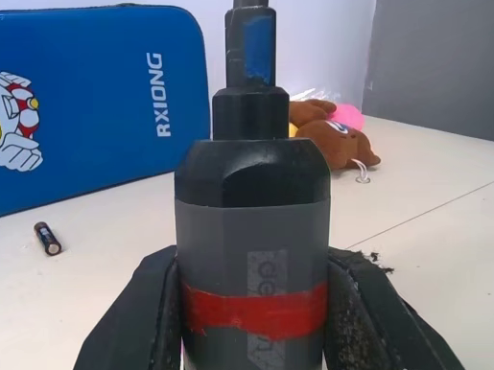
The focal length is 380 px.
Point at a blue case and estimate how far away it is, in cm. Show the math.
Location: (39, 106)
Edges: (51, 9), (60, 199)
Span in pixels = √((60 - 51)² + (199 - 9)²) = 190 px
Physical span ≈ 18.3 cm
Depth = focal length × physical span / span in pixels = 380 × 18.3 / 190 = 36.6 cm
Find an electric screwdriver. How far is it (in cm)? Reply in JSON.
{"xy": [252, 188], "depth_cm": 7.2}
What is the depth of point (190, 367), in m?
0.09
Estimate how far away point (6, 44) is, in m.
0.33
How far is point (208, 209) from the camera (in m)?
0.07
